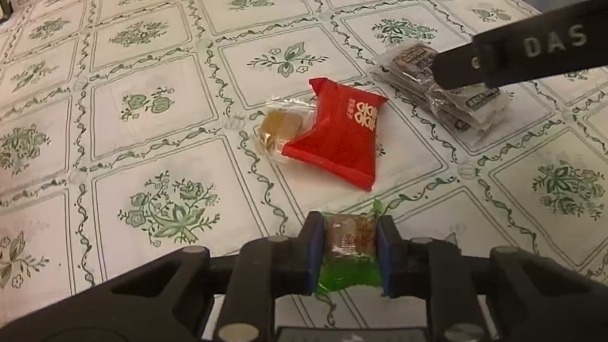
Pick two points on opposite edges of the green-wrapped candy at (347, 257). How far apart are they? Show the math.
Physical size ≈ 2.7 cm
Edges: (345, 214), (349, 287)
Size in the image = sqrt((349 - 345)^2 + (287 - 214)^2) = 73 px
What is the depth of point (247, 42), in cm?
27.7
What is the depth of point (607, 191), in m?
0.195
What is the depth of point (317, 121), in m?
0.196
